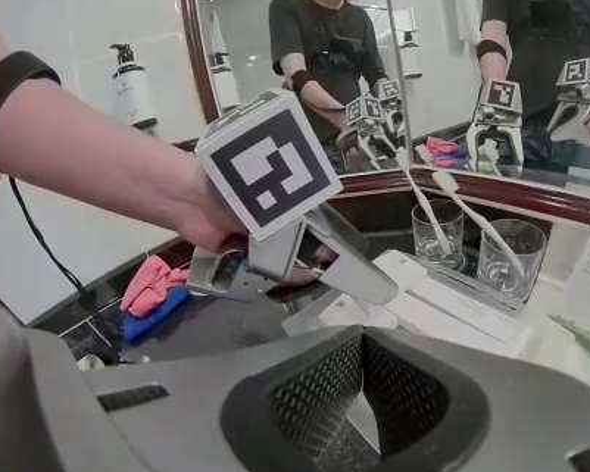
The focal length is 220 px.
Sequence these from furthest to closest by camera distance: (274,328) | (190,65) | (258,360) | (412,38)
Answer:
(412,38) > (190,65) > (274,328) > (258,360)

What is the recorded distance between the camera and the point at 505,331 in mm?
133

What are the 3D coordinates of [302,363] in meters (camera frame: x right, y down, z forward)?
(0.001, 0.045, 0.076)

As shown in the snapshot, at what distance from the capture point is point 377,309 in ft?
0.733

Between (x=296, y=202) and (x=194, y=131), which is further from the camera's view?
(x=194, y=131)

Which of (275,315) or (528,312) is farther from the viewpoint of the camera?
(275,315)

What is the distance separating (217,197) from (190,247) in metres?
0.415

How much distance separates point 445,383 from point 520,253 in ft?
0.881

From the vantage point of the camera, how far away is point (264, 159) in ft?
0.394

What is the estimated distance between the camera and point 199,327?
0.381m

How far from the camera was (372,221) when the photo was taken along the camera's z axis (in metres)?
0.419

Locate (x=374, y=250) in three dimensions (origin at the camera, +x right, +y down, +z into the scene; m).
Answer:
(0.145, 0.030, 0.393)

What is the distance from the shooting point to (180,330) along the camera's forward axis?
38.8 centimetres

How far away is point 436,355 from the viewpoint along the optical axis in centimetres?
6.9

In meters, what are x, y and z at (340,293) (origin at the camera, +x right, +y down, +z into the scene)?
(0.057, 0.076, 0.286)

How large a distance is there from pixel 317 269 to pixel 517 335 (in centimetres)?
18.8

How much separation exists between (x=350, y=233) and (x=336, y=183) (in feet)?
0.461

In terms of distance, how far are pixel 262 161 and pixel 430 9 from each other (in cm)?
110.6

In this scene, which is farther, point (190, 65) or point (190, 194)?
point (190, 65)

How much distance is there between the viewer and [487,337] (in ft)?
0.457

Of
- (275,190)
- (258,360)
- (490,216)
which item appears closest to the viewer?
(258,360)

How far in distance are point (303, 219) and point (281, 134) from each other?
5.3 centimetres

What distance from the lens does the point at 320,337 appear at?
0.099m
